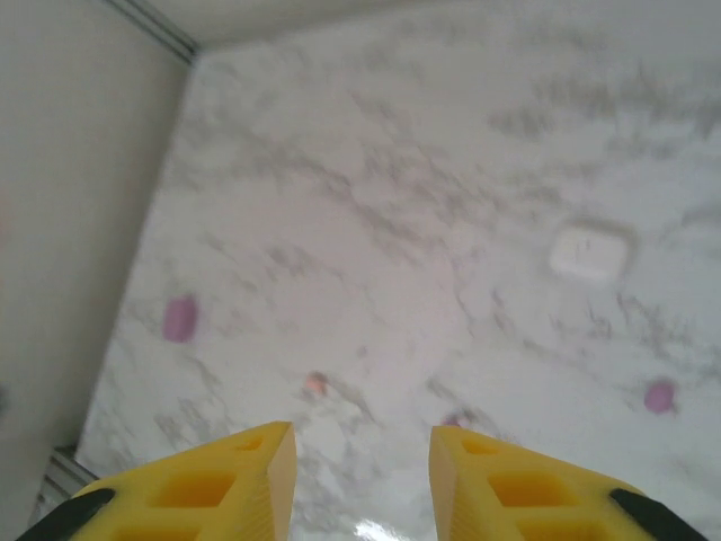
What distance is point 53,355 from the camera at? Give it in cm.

70.1 cm.

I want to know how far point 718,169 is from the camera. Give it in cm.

34.6 cm.

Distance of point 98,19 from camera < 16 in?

No.

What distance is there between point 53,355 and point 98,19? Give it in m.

0.538 m.

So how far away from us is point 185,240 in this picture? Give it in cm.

67.2 cm.

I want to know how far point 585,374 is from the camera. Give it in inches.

14.2 in.

